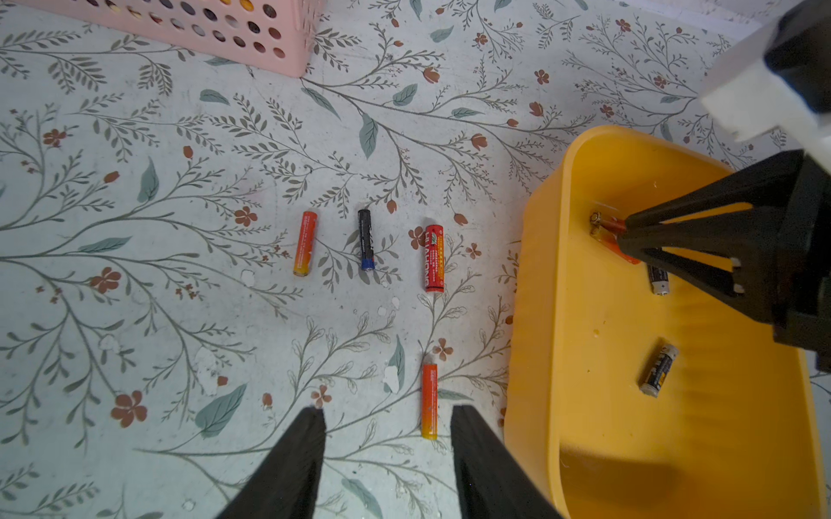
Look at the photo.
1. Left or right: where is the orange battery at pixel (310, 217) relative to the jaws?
left
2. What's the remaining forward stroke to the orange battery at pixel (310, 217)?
approximately 5 inches
